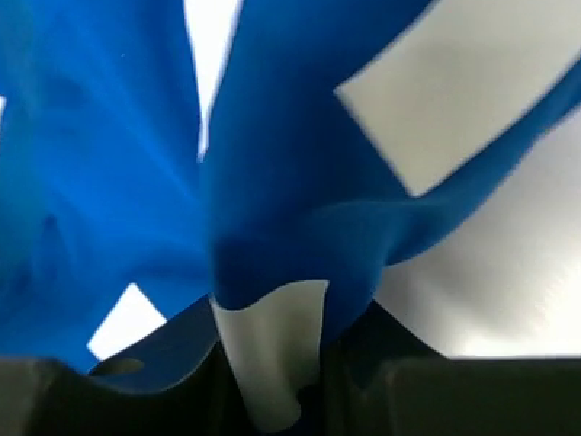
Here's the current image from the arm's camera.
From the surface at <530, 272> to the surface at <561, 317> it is 1.3 cm.
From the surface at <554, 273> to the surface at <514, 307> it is 1.4 cm.
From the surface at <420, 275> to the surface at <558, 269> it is 3.7 cm.
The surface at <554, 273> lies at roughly 13.4 cm from the camera.
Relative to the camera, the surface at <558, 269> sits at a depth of 13.4 cm.
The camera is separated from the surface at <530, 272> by 13.8 cm.
